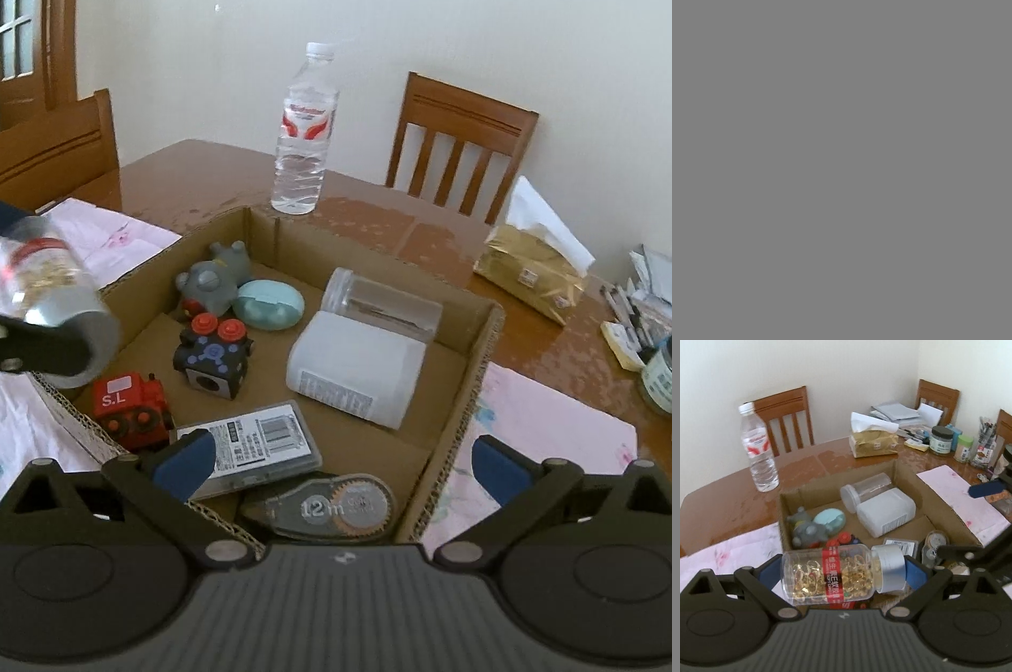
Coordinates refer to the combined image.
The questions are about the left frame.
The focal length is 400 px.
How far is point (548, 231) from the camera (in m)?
0.377
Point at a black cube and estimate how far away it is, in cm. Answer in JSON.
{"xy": [211, 356], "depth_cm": 25.2}
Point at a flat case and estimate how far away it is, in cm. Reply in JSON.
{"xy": [257, 446], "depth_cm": 22.6}
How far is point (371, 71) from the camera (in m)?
0.998
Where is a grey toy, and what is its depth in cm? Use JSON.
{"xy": [211, 281], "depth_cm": 28.6}
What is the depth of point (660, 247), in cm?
95.2
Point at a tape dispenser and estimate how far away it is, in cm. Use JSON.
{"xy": [337, 505], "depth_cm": 20.7}
